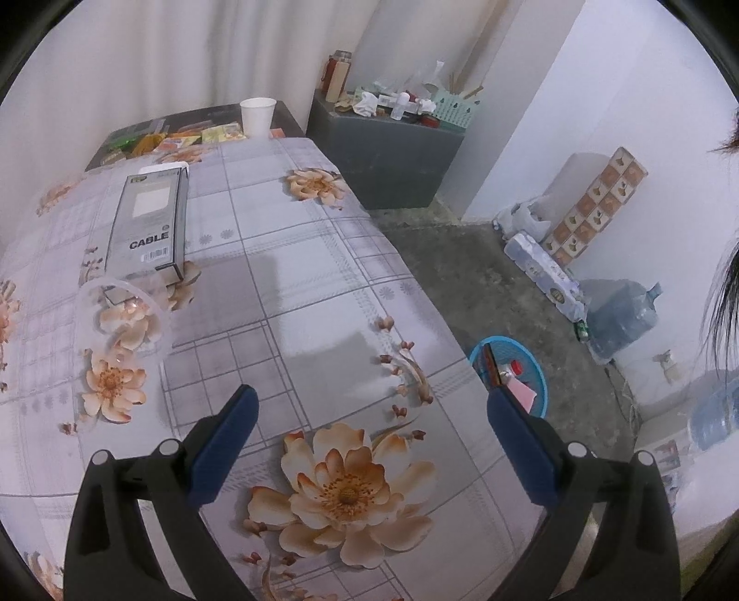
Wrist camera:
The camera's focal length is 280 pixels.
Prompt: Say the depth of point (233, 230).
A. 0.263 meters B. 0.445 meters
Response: A. 0.263 meters

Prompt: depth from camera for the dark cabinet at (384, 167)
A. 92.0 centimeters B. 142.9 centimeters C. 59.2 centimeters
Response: A. 92.0 centimeters

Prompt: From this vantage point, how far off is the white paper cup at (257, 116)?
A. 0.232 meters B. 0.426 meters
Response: B. 0.426 meters

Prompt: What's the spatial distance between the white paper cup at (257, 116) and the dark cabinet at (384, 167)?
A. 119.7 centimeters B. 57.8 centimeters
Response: B. 57.8 centimeters

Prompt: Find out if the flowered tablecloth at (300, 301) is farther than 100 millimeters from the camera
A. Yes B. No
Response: A. Yes

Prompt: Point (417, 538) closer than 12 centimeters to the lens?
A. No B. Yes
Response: A. No

